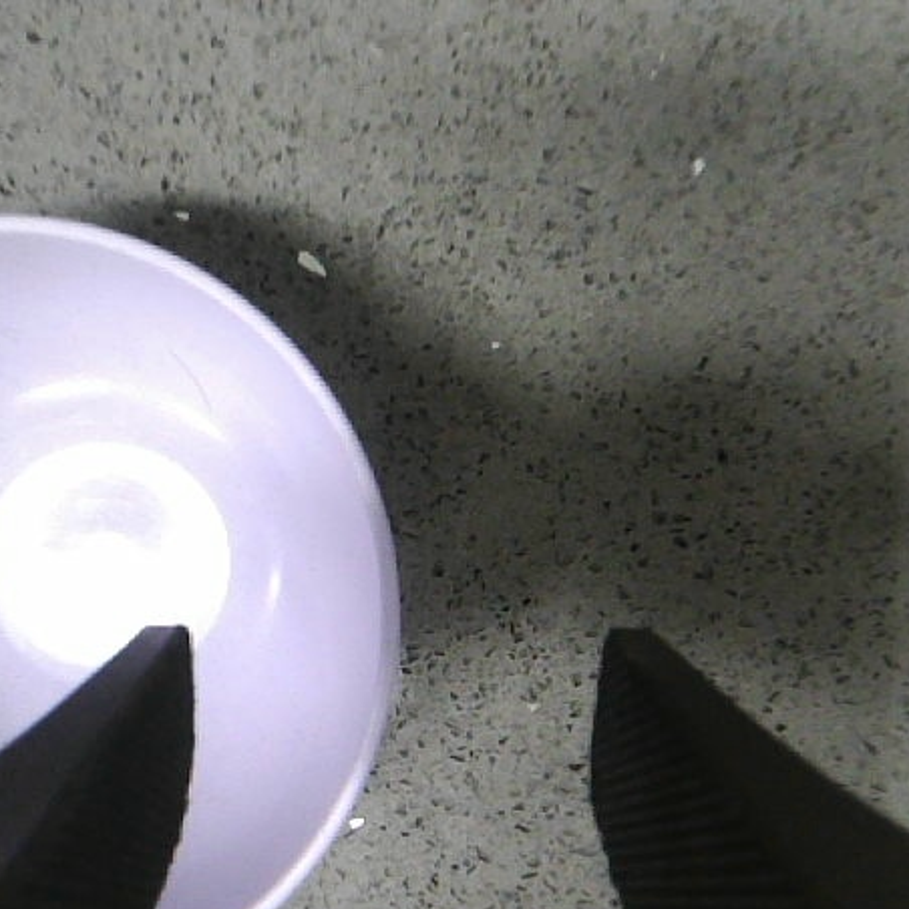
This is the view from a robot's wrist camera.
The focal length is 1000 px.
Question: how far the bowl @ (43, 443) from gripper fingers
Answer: about 128 mm

